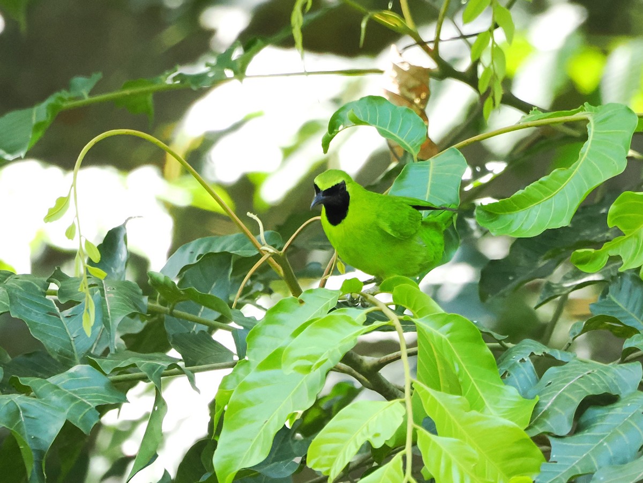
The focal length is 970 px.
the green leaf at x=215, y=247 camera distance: 82.2 centimetres.
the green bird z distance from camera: 91.2 centimetres.
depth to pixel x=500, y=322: 113.9 centimetres.
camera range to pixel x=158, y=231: 119.6 centimetres.
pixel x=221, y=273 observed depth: 83.3 centimetres.
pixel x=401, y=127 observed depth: 78.0 centimetres.
